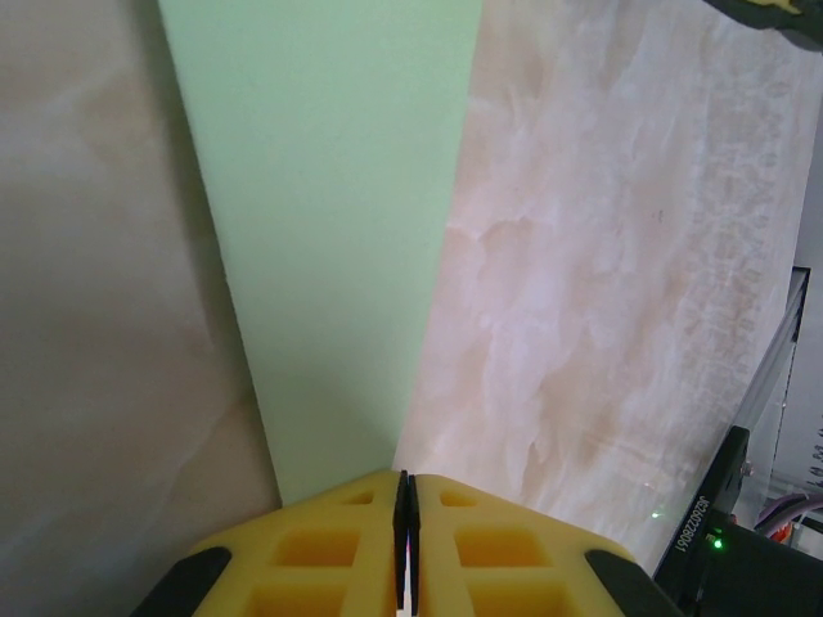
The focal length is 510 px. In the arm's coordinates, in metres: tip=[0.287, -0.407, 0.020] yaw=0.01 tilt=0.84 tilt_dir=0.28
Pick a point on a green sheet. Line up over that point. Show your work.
Green sheet: pixel (324, 106)
Where the gripper would land: (390, 487)
Offset right in the image ≈ -0.016 m
Offset up in the image ≈ 0.066 m
Image right, in the arm's axes = (cos(yaw), sin(yaw)) = (cos(0.01), sin(0.01)) = (1.000, 0.010)
Image up, in the arm's axes = (-sin(yaw), cos(yaw)) = (-0.010, 1.000)
Move = offset right × image right + offset up × image up = -0.016 × (1.000, 0.010) + 0.066 × (-0.010, 1.000) = (-0.017, 0.066) m
Goal = tip + move = (0.287, -0.407) + (-0.017, 0.066) = (0.270, -0.341) m
Length of the move = √((-0.017)² + 0.066²) = 0.068 m
Lined up already (within 0.02 m)? 0.068 ≥ 0.02, so no
